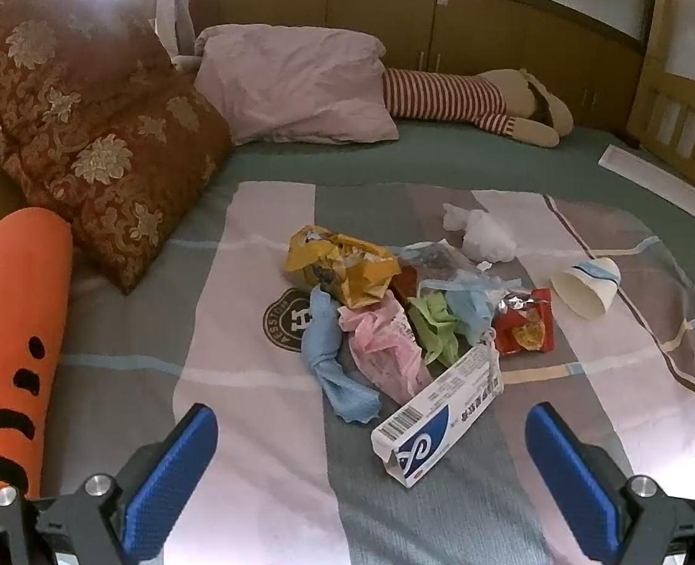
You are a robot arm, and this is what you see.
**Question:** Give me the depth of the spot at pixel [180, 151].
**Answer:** roughly 0.475 m

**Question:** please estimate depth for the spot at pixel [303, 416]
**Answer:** roughly 0.292 m

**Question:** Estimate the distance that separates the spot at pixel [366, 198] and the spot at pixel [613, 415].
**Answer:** roughly 0.461 m

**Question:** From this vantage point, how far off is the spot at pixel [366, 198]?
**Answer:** roughly 0.589 m

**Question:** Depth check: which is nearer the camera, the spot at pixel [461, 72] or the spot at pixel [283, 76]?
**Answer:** the spot at pixel [283, 76]

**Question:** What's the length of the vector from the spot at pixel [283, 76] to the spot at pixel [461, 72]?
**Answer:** roughly 0.796 m

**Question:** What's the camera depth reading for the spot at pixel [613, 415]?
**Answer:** roughly 0.289 m

